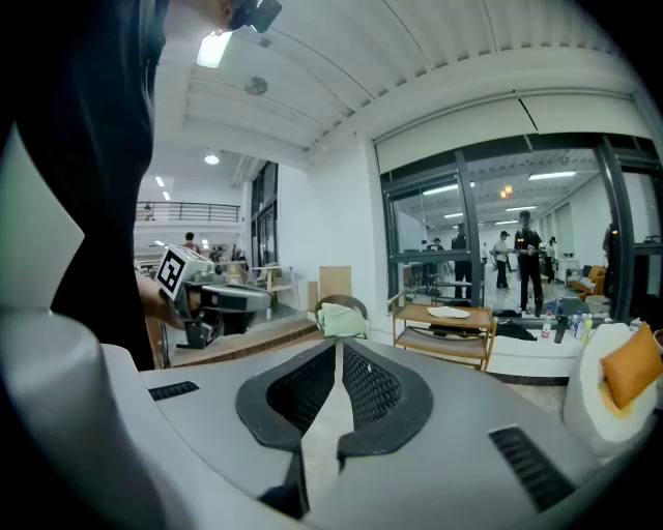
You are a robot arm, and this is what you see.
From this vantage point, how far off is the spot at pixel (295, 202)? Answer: 110 in.
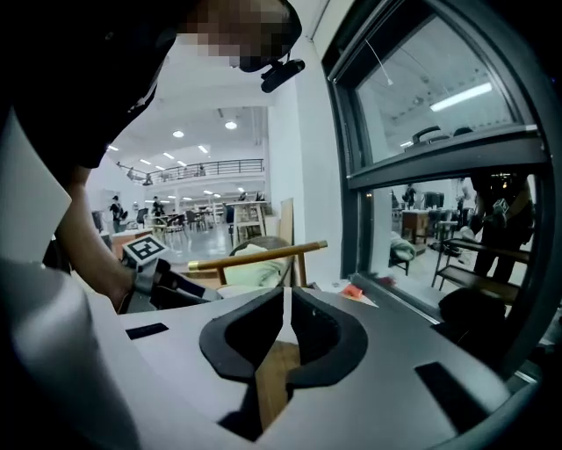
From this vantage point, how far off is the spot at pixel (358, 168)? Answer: 28 in.
